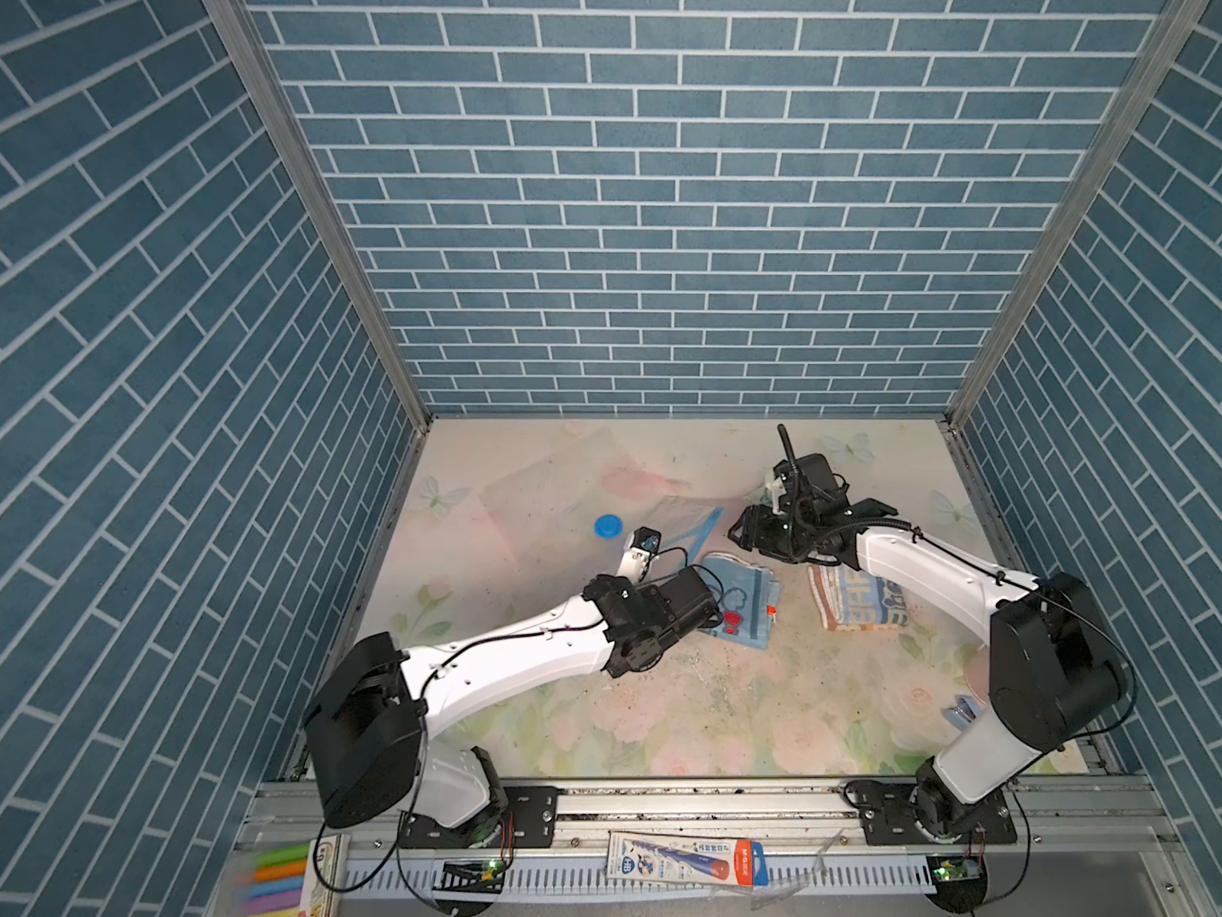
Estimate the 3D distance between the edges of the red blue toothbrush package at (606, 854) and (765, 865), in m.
0.204
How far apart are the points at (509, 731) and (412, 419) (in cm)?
72.5
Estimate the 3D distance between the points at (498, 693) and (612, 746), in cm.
40.5
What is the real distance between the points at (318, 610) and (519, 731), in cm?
39.1
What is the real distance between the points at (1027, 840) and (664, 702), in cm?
48.6
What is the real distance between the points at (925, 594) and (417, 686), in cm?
47.9
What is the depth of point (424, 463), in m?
1.155
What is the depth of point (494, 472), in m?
1.145
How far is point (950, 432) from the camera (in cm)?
125.9
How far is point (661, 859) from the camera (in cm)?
71.1
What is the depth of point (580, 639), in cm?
51.7
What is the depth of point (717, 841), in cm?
72.2
